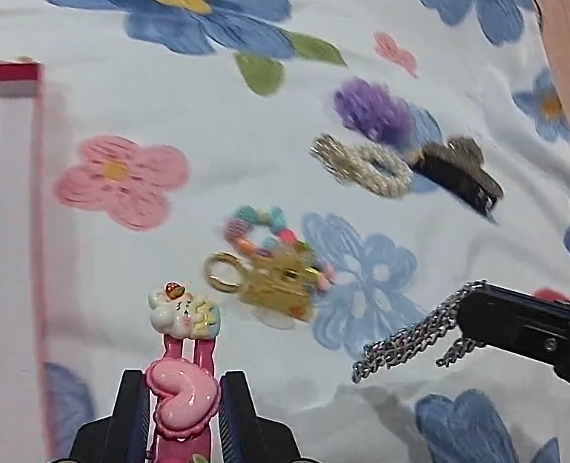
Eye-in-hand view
Input: How much distance separates the camera from the spot at (485,250)?
(A) 128 millimeters (B) 183 millimeters (C) 261 millimeters (D) 373 millimeters
Output: D
Input: Estimate the true distance between the spot at (469,324) and the spot at (282,67).
(A) 323 millimeters (B) 523 millimeters (C) 200 millimeters
Output: A
Input: Guess how far the spot at (509,309) is from the lens.
(A) 94 millimeters (B) 160 millimeters
Output: B
Input: Which sits in front relative to the camera, the spot at (282,67) or the spot at (17,44)?
(A) the spot at (17,44) (B) the spot at (282,67)
Output: A
Input: Which is more close to camera, the spot at (469,324) or the spot at (298,204)?
(A) the spot at (298,204) (B) the spot at (469,324)
Output: B
Input: What's the range from the camera to the spot at (252,378)?
(A) 99 millimeters (B) 212 millimeters
Output: B
Input: What is the true 3D distance from the spot at (485,250) to the spot at (252,378)?
(A) 257 millimeters (B) 501 millimeters
Output: A
